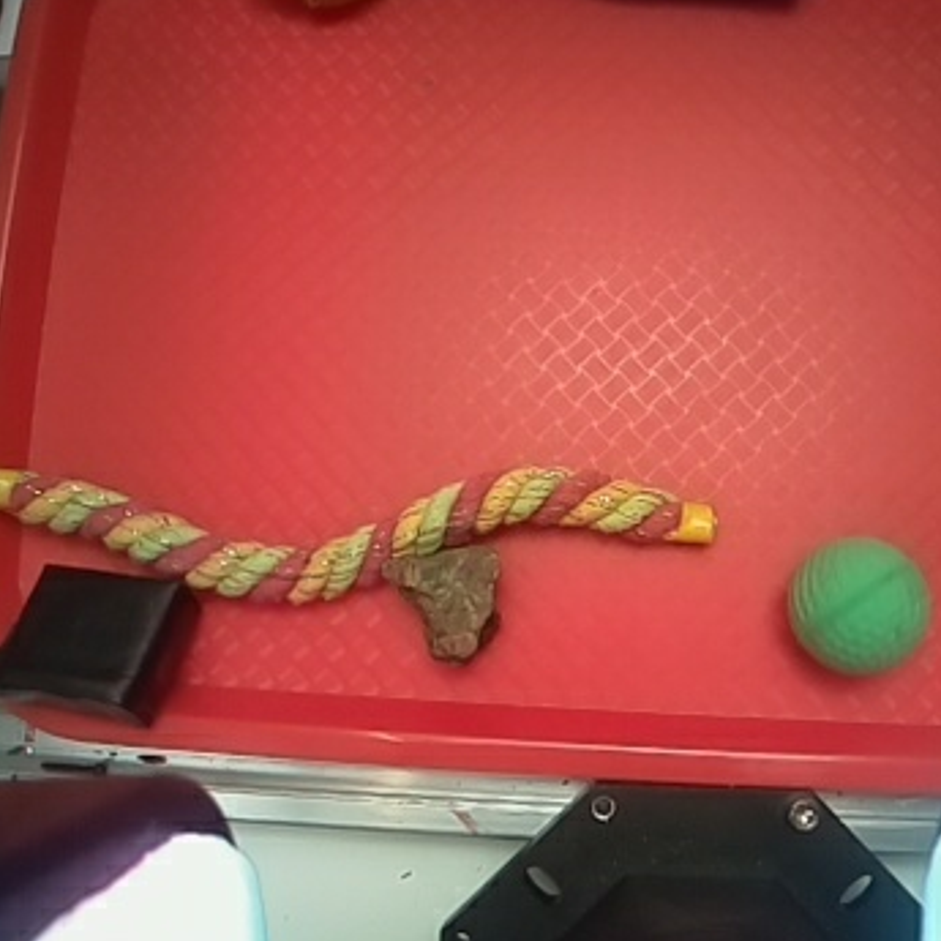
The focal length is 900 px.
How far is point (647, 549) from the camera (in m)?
0.29
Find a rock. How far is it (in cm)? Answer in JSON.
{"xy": [451, 606], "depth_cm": 26.6}
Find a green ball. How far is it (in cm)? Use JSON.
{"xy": [860, 606], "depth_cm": 25.9}
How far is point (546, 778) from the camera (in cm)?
28.5
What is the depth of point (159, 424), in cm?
30.0
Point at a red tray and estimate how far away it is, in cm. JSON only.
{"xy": [557, 249], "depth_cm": 30.1}
